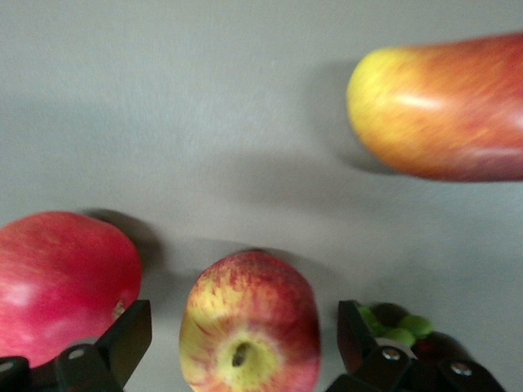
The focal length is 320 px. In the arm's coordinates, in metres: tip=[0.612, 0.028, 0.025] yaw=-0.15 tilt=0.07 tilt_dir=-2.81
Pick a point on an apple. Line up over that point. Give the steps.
Apple: pixel (249, 322)
Spot straight below the gripper: (244, 319)
Error right in the image: about 0.006 m
Error up in the image: about 0.015 m
Image right, in the arm's axes = (cos(yaw), sin(yaw)) = (cos(-0.15), sin(-0.15)) = (0.989, -0.149)
Image up, in the arm's axes = (-sin(yaw), cos(yaw)) = (0.149, 0.989)
Move = error right * image right + error up * image up = 0.006 * (0.989, -0.149) + 0.015 * (0.149, 0.989) = (0.008, 0.014) m
Goal = tip + move = (0.612, 0.028) + (0.008, 0.014) = (0.620, 0.042) m
Length of the move = sqrt(0.008^2 + 0.014^2) = 0.016 m
Lined up before the move (within 0.02 m)? 0.016 < 0.02, so yes
